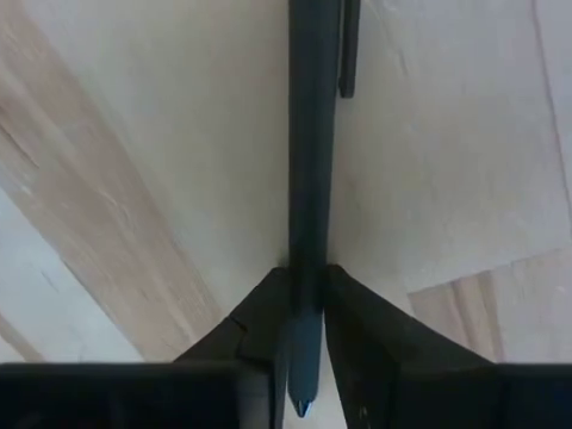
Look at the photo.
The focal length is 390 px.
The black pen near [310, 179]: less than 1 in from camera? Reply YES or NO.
NO.
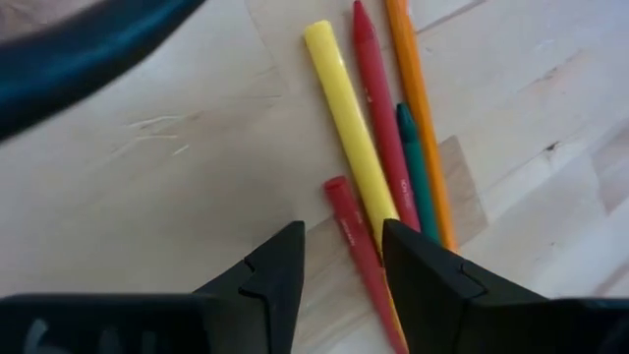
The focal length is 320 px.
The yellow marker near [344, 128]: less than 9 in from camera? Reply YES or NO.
YES.
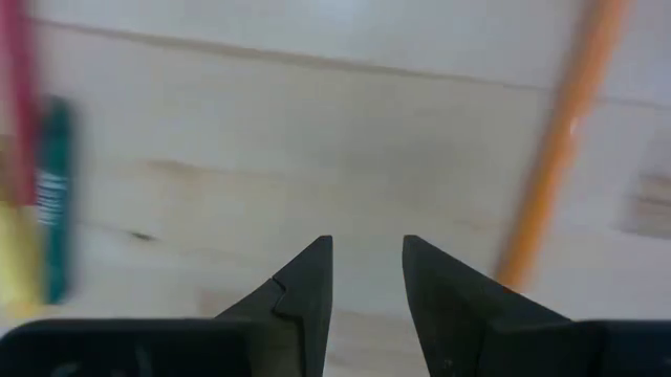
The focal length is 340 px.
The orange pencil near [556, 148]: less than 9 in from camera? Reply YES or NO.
YES.
